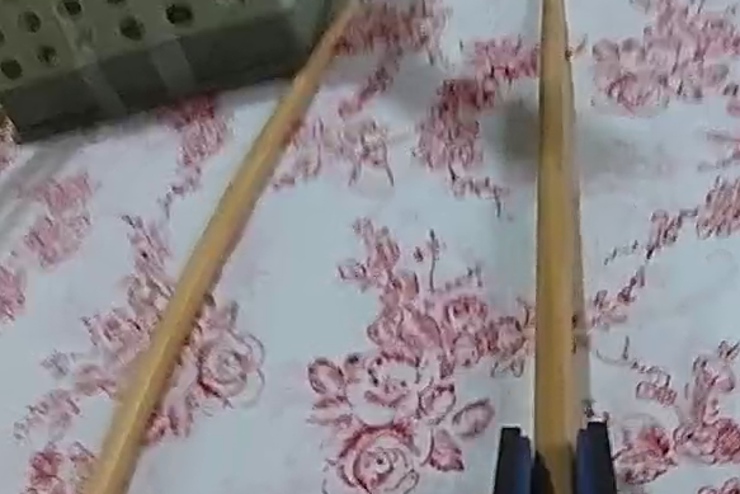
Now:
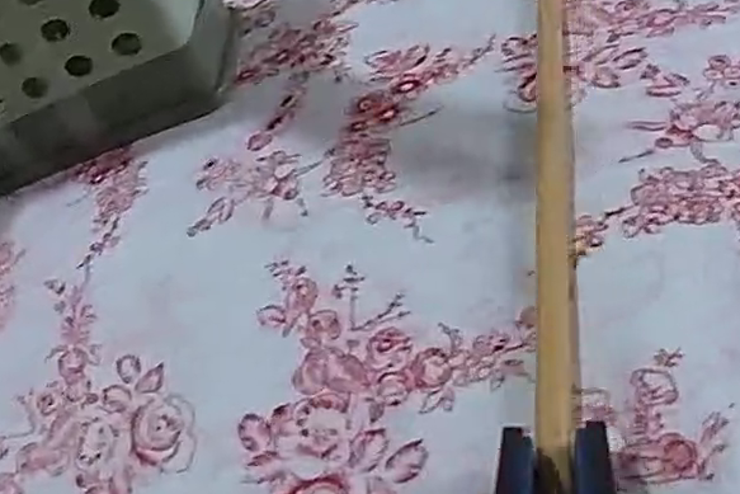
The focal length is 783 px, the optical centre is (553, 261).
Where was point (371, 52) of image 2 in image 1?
[465, 38]
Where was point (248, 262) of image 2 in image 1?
[331, 218]
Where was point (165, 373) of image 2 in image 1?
[239, 313]
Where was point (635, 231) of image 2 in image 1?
[707, 232]
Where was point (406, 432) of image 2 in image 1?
[475, 391]
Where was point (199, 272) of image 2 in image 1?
[282, 222]
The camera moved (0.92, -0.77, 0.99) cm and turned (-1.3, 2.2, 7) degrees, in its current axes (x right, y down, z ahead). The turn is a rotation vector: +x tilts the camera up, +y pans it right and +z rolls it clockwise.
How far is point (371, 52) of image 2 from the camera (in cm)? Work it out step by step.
Same point in image 1: (465, 38)
Lens distortion: too large to triangulate
Depth by eye ≈ 22.0 cm
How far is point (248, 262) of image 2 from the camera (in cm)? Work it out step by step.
Same point in image 1: (331, 218)
Lens distortion: too large to triangulate
Depth by eye ≈ 17.6 cm
